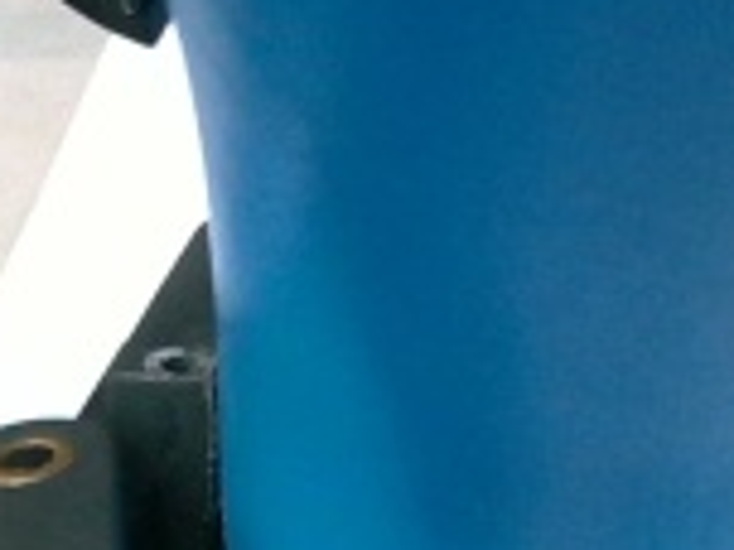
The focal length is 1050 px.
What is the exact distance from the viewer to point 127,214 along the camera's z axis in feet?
0.810

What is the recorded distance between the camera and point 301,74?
51 mm

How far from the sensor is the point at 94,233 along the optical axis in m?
0.243

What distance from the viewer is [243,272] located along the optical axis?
0.064 m

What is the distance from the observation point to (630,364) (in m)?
0.055

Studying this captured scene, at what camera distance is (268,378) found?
0.067 metres

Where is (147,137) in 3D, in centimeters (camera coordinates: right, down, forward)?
(-5.5, -3.5, 26.7)

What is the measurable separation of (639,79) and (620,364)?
0.017 m

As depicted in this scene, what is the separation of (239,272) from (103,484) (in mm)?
20

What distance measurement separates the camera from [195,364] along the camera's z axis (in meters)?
0.092

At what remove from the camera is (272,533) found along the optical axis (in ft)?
0.239

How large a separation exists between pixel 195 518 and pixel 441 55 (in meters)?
0.047

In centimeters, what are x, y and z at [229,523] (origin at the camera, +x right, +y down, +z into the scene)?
(-1.0, 1.8, 7.8)

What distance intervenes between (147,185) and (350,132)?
20.9 centimetres
